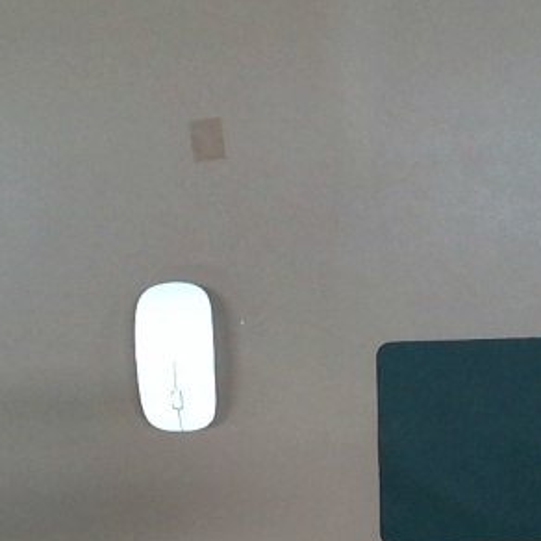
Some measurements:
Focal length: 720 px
Prompt: To pick up the white mouse, how wide is it across? (in m) Leave out the unit.
Response: 0.059

